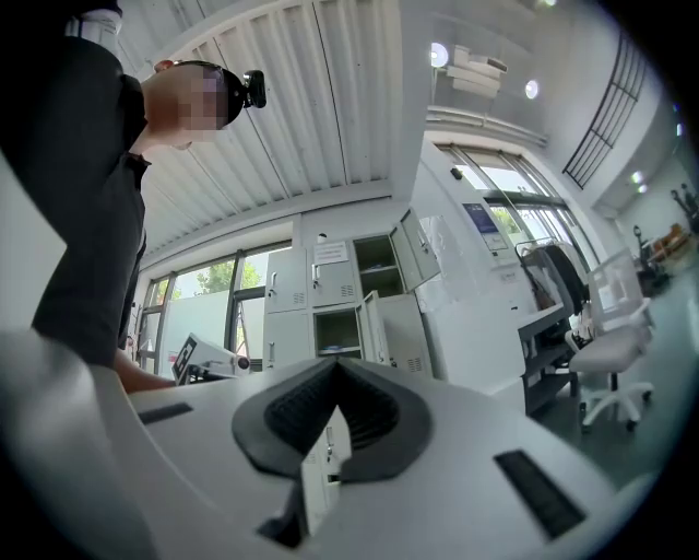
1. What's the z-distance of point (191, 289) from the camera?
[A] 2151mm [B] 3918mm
[A]
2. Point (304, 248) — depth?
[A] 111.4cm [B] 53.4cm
[A]
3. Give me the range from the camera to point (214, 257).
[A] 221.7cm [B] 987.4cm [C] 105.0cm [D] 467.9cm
[A]
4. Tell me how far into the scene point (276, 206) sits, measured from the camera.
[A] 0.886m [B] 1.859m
[B]
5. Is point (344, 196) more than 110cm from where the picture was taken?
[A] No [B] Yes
[B]
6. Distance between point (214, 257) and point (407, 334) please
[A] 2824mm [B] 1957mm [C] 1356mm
[A]
